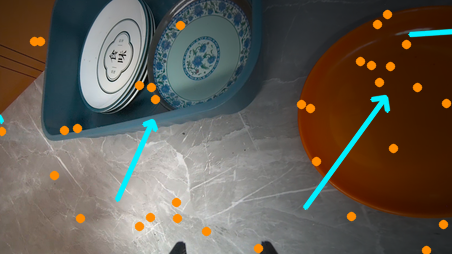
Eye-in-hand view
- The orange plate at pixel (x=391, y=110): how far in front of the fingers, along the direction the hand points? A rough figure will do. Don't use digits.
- Nine centimetres
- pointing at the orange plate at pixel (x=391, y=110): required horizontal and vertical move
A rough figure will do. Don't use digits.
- Right fourteen centimetres, up four centimetres
